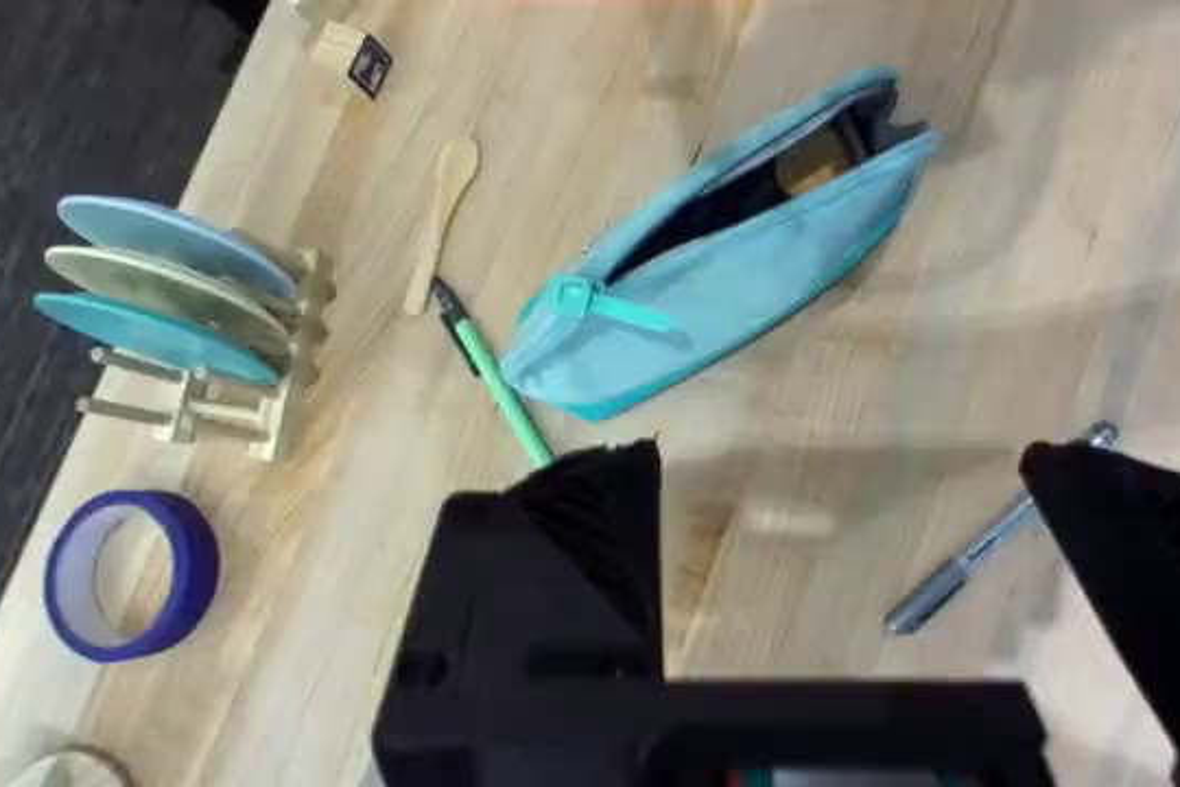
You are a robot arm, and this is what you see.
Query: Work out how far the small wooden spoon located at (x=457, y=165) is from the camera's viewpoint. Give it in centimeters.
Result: The small wooden spoon located at (x=457, y=165) sits 47.4 cm from the camera.
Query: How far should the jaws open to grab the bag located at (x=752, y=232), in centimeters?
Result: The breadth of the bag located at (x=752, y=232) is about 8.3 cm.
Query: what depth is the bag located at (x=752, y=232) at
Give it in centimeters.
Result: The camera is separated from the bag located at (x=752, y=232) by 34.0 cm.
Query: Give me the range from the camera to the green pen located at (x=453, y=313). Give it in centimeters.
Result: The green pen located at (x=453, y=313) lies at roughly 45.4 cm from the camera.
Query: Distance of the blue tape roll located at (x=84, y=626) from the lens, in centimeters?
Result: The z-distance from the camera to the blue tape roll located at (x=84, y=626) is 46.2 cm.
